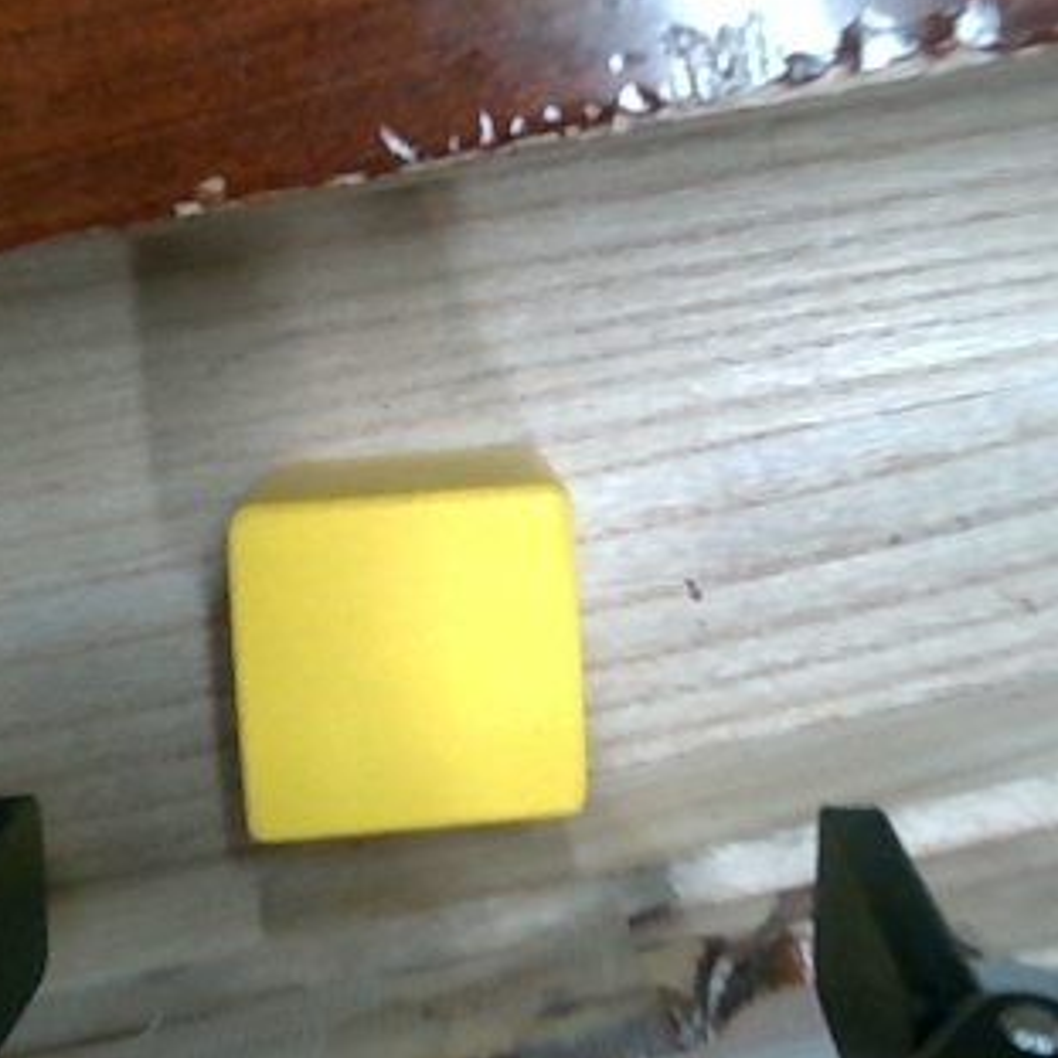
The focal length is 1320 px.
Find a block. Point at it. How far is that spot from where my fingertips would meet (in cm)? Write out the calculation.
Where the fingertips would meet: pixel (442, 838), depth: about 16.4 cm
Block: pixel (403, 654), depth: about 19.1 cm
Ahead = object depth - fingertip depth = 19.1 - 16.4 = 2.7 cm
Right of the fingertips: about -0.7 cm
Down from the fingertips: about -1.7 cm
Distance = sqrt(ahead^2 + right^2 + down^2) = sqrt(2.7^2 + (-0.7)^2 + (-1.7)^2) = 3.3 cm
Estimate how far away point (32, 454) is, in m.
0.23
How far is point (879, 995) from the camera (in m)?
0.12
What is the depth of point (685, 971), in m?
0.19
